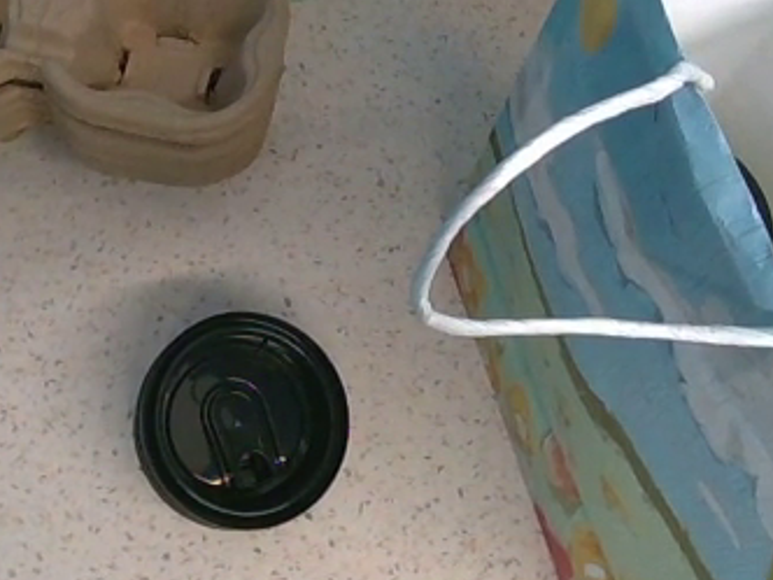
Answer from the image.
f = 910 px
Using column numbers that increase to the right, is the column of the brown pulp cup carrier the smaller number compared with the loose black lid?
yes
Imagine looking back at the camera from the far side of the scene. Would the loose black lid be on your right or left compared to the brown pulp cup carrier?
left
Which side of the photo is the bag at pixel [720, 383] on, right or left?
right
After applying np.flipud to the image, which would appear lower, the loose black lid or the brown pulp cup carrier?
the brown pulp cup carrier
